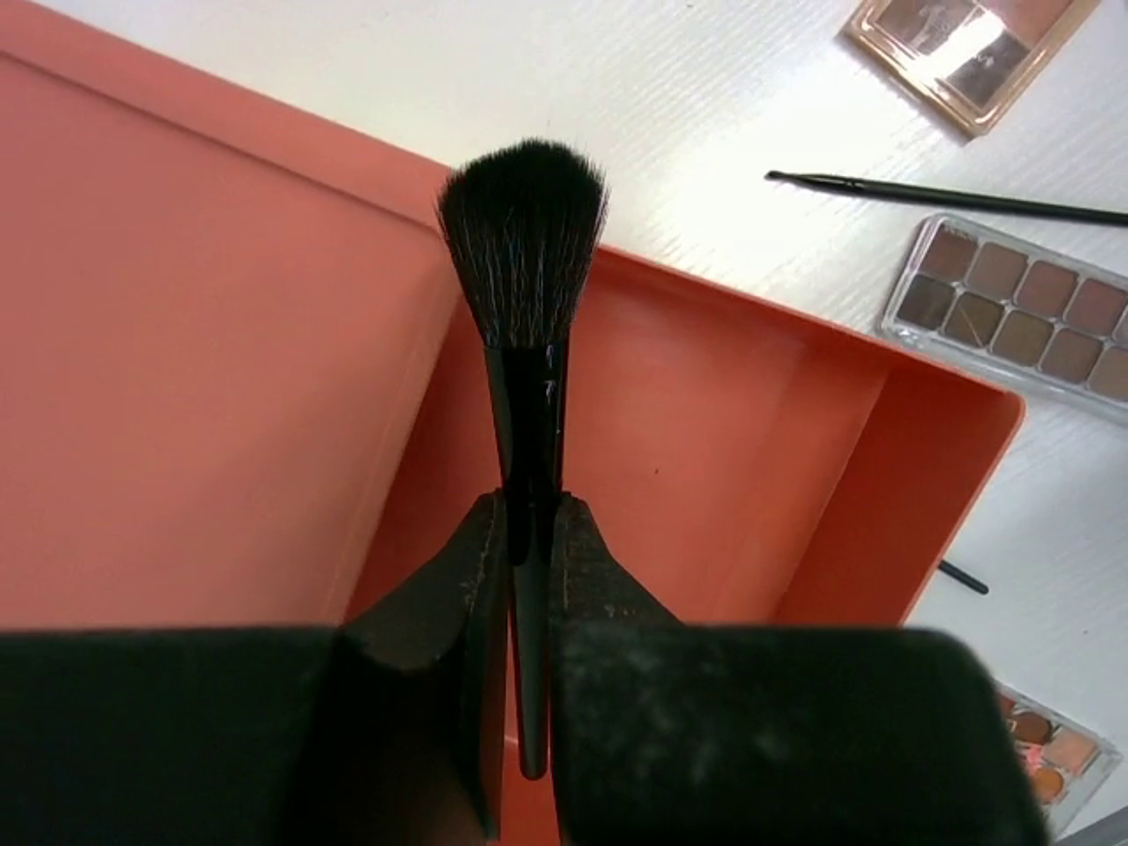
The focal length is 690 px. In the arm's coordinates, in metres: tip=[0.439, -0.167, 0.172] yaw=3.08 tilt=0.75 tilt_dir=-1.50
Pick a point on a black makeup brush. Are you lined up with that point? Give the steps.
Black makeup brush: at (524, 230)
Going straight down, the gripper lands at: (580, 447)
Offset right in the image ≈ 0.007 m, after correcting for the viewing angle (in raw pixels, the point is left of the landing spot)
Offset up in the image ≈ 0.053 m
Image right, in the arm's axes = (cos(yaw), sin(yaw)) = (cos(3.08), sin(3.08)) = (-0.998, 0.062)
Image up, in the arm's axes = (-sin(yaw), cos(yaw)) = (-0.062, -0.998)
Move = offset right * image right + offset up * image up = 0.007 * (-0.998, 0.062) + 0.053 * (-0.062, -0.998) = (-0.010, -0.052) m
Target = tip + move = (0.439, -0.167) + (-0.010, -0.052) = (0.429, -0.219) m
Distance to move = sqrt((-0.010)^2 + (-0.052)^2) = 0.053 m
Lined up (within 0.02 m)? 0.053 >= 0.02, so no
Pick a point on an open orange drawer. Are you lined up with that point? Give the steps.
Open orange drawer: at (741, 441)
Going straight down, the gripper lands at: (580, 447)
Offset right in the image ≈ 0.054 m
Offset up in the image ≈ 0.001 m
Image right, in the arm's axes = (cos(yaw), sin(yaw)) = (cos(3.08), sin(3.08)) = (-0.998, 0.062)
Image up, in the arm's axes = (-sin(yaw), cos(yaw)) = (-0.062, -0.998)
Move = offset right * image right + offset up * image up = 0.054 * (-0.998, 0.062) + 0.001 * (-0.062, -0.998) = (-0.054, 0.002) m
Target = tip + move = (0.439, -0.167) + (-0.054, 0.002) = (0.385, -0.165) m
Distance to move = sqrt((-0.054)^2 + 0.002^2) = 0.054 m
Lined up (within 0.02 m)? 0.054 >= 0.02, so no
